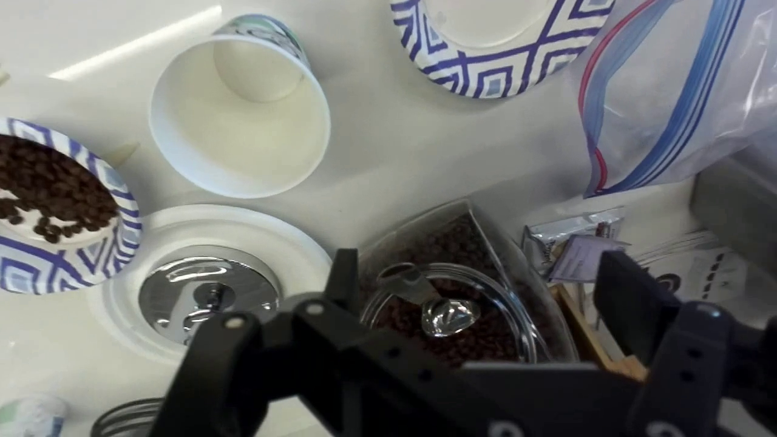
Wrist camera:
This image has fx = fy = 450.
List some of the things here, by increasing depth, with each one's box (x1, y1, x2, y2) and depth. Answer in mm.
clear ziplock bag: [566, 0, 777, 197], 286 mm
metal scoop: [378, 263, 481, 337], 322 mm
patterned paper plate: [391, 0, 615, 98], 326 mm
white paper cup: [149, 15, 331, 198], 327 mm
clear container: [359, 200, 579, 362], 337 mm
patterned paper plate: [0, 118, 142, 294], 354 mm
round silver lid: [138, 246, 282, 345], 420 mm
white plate: [90, 205, 331, 365], 430 mm
silver packet: [521, 206, 624, 277], 452 mm

